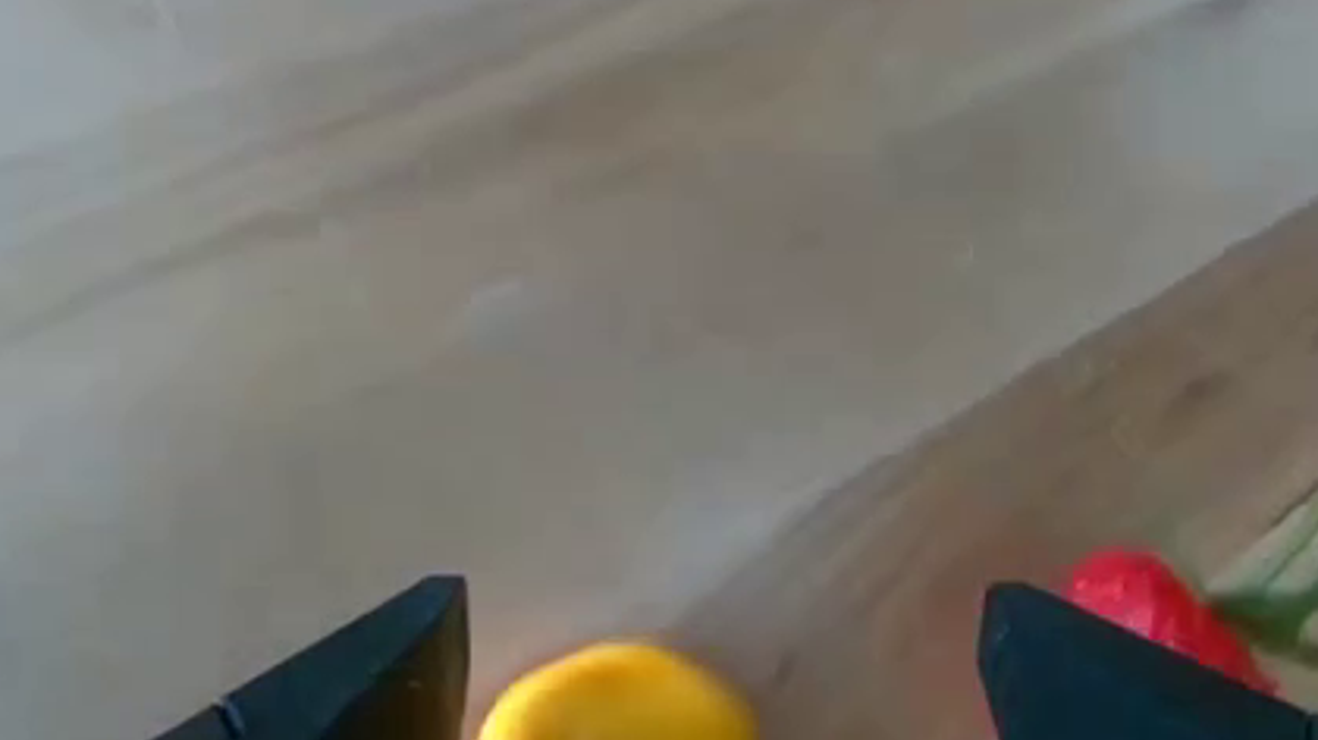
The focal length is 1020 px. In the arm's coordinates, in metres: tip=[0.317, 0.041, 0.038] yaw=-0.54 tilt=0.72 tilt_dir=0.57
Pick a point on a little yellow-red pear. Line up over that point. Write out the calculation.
Little yellow-red pear: at (616, 732)
Going straight down, the gripper lands at: (667, 649)
Error right in the image ≈ -0.008 m
Error up in the image ≈ -0.010 m
Image right, in the arm's axes = (cos(yaw), sin(yaw)) = (cos(-0.54), sin(-0.54)) = (0.858, -0.514)
Image up, in the arm's axes = (-sin(yaw), cos(yaw)) = (0.514, 0.858)
Move = error right * image right + error up * image up = -0.008 * (0.858, -0.514) + (-0.010) * (0.514, 0.858) = (-0.012, -0.004) m
Target = tip + move = (0.317, 0.041) + (-0.012, -0.004) = (0.305, 0.037) m
Length of the move = sqrt((-0.012)^2 + (-0.004)^2) = 0.013 m
Already lined up (within 0.02 m)? 0.013 < 0.02, so yes
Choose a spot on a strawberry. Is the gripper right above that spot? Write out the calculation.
Strawberry: at (1128, 587)
Going straight down, the gripper lands at: (667, 649)
Error right in the image ≈ 0.063 m
Error up in the image ≈ 0.008 m
Image right, in the arm's axes = (cos(yaw), sin(yaw)) = (cos(-0.54), sin(-0.54)) = (0.858, -0.514)
Image up, in the arm's axes = (-sin(yaw), cos(yaw)) = (0.514, 0.858)
Move = error right * image right + error up * image up = 0.063 * (0.858, -0.514) + 0.008 * (0.514, 0.858) = (0.058, -0.026) m
Target = tip + move = (0.317, 0.041) + (0.058, -0.026) = (0.375, 0.015) m
Length of the move = sqrt(0.058^2 + (-0.026)^2) = 0.064 m
Lined up (within 0.02 m)? 0.064 >= 0.02, so no
